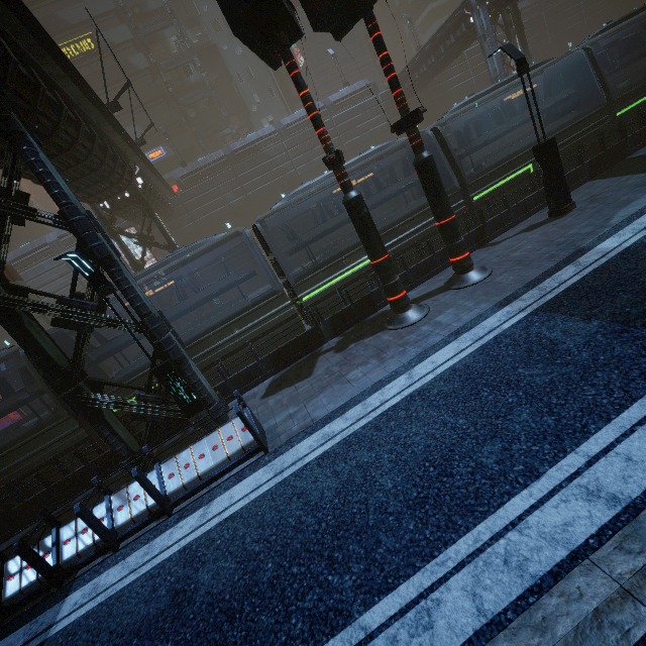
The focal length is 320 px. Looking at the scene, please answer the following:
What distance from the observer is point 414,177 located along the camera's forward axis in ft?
42.1

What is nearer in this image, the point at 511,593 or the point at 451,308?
the point at 511,593

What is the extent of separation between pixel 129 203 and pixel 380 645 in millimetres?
23787

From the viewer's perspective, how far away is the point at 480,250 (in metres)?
11.9

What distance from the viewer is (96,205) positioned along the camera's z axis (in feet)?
63.1

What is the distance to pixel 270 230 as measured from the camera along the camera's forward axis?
1364 inches

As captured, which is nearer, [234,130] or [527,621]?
[527,621]

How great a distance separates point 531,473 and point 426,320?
545 cm

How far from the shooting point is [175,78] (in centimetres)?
4059

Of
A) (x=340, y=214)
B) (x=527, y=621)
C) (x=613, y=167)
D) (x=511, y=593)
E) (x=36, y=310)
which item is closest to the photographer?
(x=527, y=621)

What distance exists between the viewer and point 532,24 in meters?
38.6

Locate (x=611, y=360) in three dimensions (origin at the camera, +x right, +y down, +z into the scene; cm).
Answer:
(435, 57, 487)

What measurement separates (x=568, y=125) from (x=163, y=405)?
767 inches

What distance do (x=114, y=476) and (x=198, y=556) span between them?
6.31 meters

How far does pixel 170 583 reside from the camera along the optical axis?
17.0 feet

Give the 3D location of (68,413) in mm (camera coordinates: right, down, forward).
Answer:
(-8489, 3009, 10758)

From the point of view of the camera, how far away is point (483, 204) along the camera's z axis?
44.8 ft

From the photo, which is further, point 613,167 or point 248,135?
point 248,135

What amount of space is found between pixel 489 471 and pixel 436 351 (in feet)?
11.2

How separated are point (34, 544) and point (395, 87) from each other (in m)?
13.2

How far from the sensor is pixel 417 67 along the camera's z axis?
1212 inches

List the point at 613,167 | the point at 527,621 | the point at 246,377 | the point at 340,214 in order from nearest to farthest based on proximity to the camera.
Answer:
the point at 527,621
the point at 246,377
the point at 340,214
the point at 613,167

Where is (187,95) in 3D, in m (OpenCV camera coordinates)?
(-16.64, -27.90, 39.59)
